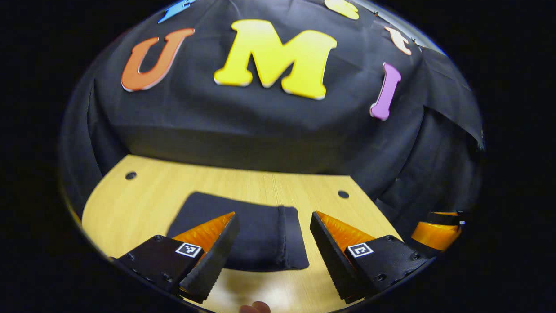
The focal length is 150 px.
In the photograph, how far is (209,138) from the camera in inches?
16.16

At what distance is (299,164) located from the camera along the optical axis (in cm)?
53.7

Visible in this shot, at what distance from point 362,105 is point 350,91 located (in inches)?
3.12

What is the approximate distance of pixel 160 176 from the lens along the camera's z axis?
439 mm

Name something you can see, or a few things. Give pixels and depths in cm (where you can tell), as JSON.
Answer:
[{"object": "dark jeans", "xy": [256, 235], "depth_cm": 34.8}, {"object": "wooden table", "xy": [140, 200]}]

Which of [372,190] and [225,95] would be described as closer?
[225,95]

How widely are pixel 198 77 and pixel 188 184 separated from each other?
1.391 feet

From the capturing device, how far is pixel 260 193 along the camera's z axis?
0.53 m

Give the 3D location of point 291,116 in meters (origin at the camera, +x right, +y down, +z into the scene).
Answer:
(0.042, -0.136, 0.416)

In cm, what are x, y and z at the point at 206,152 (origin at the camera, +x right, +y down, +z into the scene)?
(-23.5, -1.7, 43.5)

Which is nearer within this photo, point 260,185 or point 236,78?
point 236,78

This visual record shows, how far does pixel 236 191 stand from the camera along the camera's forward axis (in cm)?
50.5

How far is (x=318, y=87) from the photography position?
0.37m

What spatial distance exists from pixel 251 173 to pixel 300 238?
35.2 centimetres

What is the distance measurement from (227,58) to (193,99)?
16.5cm

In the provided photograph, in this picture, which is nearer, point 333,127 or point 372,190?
point 333,127

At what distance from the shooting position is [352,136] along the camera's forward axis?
49.8cm

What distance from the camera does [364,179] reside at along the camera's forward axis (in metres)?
0.67
